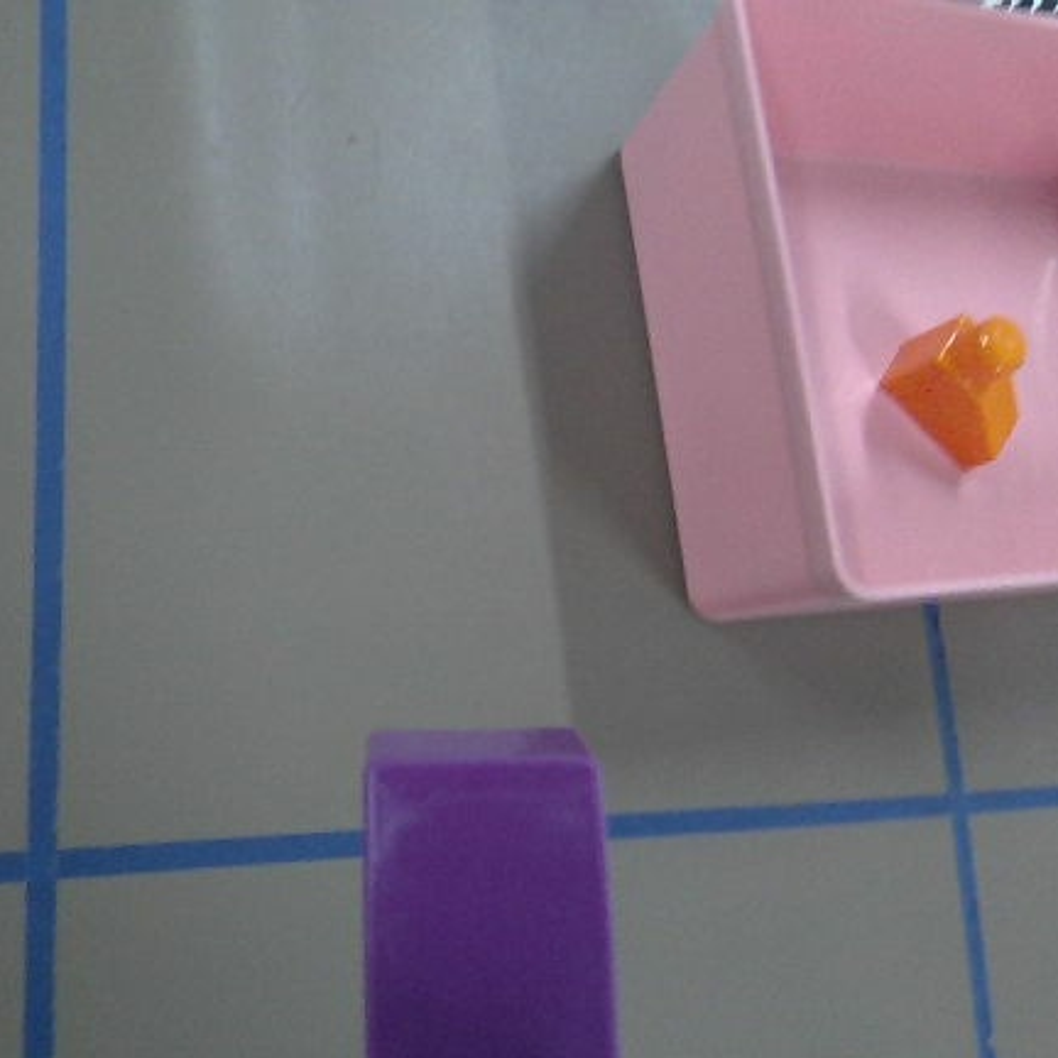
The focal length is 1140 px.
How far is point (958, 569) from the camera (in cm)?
54.6
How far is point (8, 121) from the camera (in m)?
0.429
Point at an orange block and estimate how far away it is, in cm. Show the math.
Location: (951, 378)
Endpoints: (922, 427), (1019, 330)
Span in the image = √((1019 − 922)² + (427 − 330)²) = 137 px
True span ≈ 6.0 cm
Distance from the camera = focal length × true span ÷ span in the image = 1140 × 6.0 ÷ 137 = 49.9 cm
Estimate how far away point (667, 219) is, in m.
0.483
